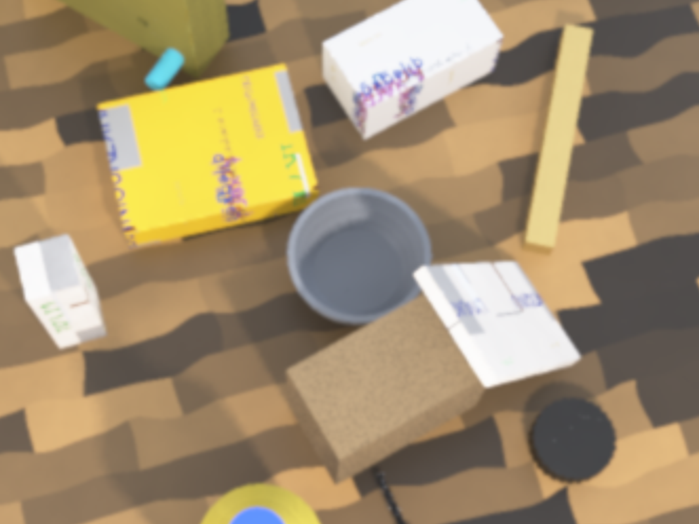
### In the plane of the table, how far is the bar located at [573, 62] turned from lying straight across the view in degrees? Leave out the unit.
78

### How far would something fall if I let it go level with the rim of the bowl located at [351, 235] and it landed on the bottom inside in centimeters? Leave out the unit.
3

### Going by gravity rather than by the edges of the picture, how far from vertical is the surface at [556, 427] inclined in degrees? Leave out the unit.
90

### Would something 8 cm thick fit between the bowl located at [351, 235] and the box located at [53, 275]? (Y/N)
Y

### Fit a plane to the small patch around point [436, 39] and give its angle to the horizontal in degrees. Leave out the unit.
0

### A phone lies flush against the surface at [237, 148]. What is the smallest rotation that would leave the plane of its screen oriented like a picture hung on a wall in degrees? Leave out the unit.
90

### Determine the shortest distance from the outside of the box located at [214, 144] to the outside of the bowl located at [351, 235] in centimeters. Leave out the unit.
1

